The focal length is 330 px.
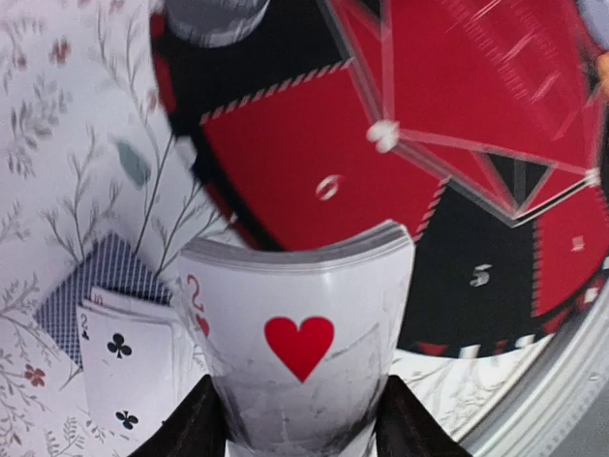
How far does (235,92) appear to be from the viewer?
0.523 feet

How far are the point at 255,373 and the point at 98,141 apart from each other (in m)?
0.155

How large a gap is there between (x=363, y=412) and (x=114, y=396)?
0.169 metres

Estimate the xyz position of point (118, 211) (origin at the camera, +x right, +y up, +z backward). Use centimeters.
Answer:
(-9.8, 0.9, -15.6)

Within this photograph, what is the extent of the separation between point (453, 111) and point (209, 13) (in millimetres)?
153

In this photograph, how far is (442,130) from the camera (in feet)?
0.588

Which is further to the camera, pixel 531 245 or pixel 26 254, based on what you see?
pixel 531 245

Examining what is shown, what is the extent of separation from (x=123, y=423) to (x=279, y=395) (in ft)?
0.570

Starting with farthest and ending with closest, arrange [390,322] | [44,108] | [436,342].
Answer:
[436,342], [44,108], [390,322]

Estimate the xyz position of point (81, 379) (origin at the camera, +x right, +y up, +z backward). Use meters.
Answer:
(-0.138, -0.094, -0.159)

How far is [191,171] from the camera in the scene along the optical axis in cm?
16.0

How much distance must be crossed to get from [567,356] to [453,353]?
0.151 meters

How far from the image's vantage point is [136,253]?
160 mm

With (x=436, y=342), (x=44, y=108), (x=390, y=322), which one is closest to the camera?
(x=390, y=322)

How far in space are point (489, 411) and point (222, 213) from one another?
0.250 meters

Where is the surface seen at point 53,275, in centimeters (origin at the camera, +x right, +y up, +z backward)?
(-14.5, -2.8, -15.2)

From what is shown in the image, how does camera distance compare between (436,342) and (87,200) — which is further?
(436,342)

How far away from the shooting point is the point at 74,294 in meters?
0.154

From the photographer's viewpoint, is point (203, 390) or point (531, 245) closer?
point (203, 390)

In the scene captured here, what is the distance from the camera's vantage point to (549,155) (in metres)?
0.196

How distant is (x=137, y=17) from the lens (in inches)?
5.78

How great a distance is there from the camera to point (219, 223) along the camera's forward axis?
0.543ft

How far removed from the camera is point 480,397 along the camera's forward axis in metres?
0.206
